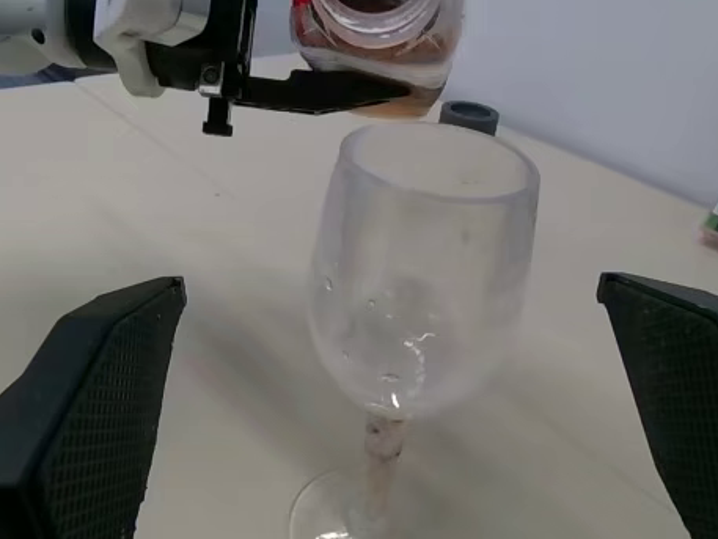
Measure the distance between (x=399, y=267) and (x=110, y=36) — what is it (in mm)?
134

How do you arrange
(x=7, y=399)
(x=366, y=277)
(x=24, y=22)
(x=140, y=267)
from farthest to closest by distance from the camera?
(x=140, y=267) → (x=24, y=22) → (x=366, y=277) → (x=7, y=399)

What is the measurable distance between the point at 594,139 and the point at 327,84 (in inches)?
21.53

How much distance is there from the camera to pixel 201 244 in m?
0.449

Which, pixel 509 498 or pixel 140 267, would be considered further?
pixel 140 267

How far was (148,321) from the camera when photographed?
8.3cm

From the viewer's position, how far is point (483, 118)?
66.6cm

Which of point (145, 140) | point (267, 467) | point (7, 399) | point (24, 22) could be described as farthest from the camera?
point (145, 140)

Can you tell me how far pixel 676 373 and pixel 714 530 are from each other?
0.75 inches

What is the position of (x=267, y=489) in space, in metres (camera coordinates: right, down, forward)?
(-0.042, 0.101, 0.287)

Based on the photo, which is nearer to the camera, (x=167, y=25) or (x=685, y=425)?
(x=685, y=425)

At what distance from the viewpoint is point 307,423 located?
0.322 meters

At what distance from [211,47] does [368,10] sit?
0.070 m

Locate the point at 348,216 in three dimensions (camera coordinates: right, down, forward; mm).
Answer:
(-3, -16, 181)

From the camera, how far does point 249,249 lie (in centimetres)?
45.2

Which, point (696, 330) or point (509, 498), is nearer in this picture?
point (696, 330)

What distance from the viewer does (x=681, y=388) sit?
8.4 centimetres

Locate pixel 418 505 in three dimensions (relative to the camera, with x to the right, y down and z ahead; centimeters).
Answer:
(2.7, 10.8, 29.0)

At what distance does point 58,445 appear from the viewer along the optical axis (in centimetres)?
6.0

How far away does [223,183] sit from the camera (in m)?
0.538

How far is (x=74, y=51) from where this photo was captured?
24.9 centimetres

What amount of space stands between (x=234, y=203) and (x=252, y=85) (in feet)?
0.871
